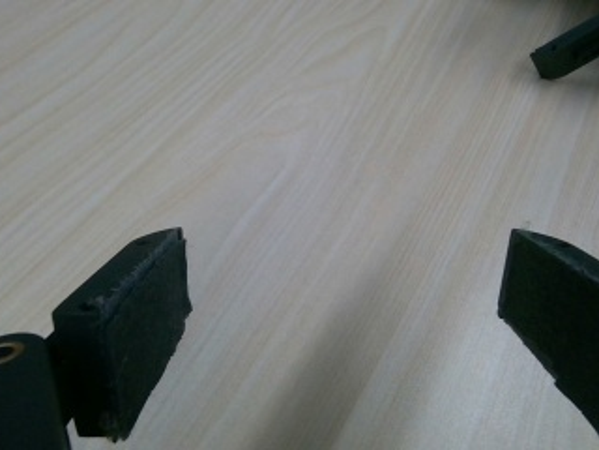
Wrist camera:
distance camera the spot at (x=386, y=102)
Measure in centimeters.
22.6 centimeters
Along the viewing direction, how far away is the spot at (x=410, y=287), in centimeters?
17.3 centimeters
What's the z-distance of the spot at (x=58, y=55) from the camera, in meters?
0.243 meters
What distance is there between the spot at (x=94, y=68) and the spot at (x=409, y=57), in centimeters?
18.6 centimeters
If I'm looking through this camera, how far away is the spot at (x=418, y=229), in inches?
7.3 inches
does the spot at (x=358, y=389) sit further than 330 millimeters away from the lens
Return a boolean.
false
